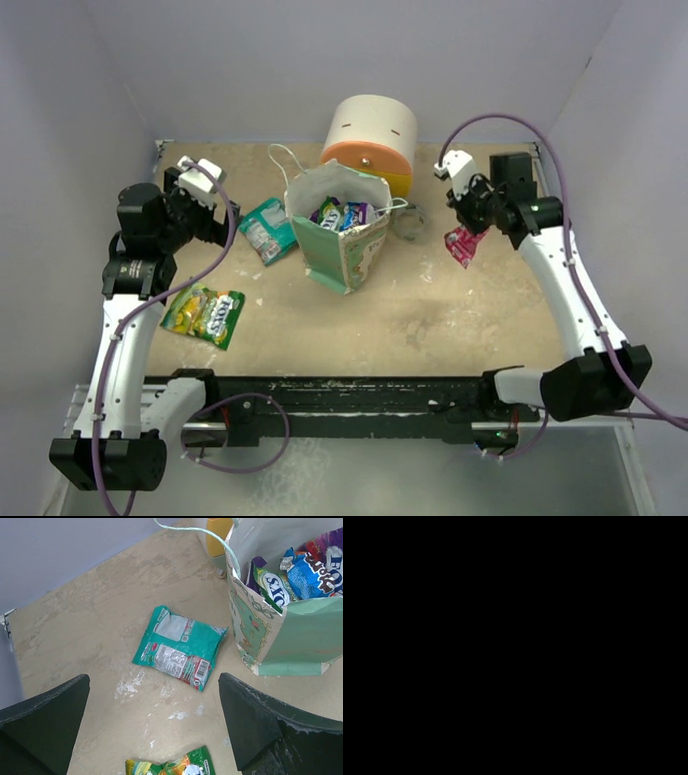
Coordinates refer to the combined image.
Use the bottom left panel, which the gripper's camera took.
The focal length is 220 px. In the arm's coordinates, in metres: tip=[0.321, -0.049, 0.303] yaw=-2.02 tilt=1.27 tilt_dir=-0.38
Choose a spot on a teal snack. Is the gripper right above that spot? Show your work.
Teal snack: pixel (180, 648)
Spot straight below the gripper: (191, 718)
Gap right in the image ~ -0.011 m
Gap up in the image ~ 0.121 m
Image right, in the arm's axes = (cos(yaw), sin(yaw)) = (cos(-2.02), sin(-2.02)) = (-0.434, -0.901)
Image up, in the arm's axes = (-sin(yaw), cos(yaw)) = (0.901, -0.434)
Move = gap right * image right + gap up * image up = -0.011 * (-0.434, -0.901) + 0.121 * (0.901, -0.434) = (0.114, -0.043) m
Goal = tip + move = (0.321, -0.049) + (0.114, -0.043) = (0.435, -0.092) m
Distance to move = sqrt(0.114**2 + (-0.043)**2) = 0.122 m
Lined up (within 0.02 m)? 0.122 >= 0.02, so no
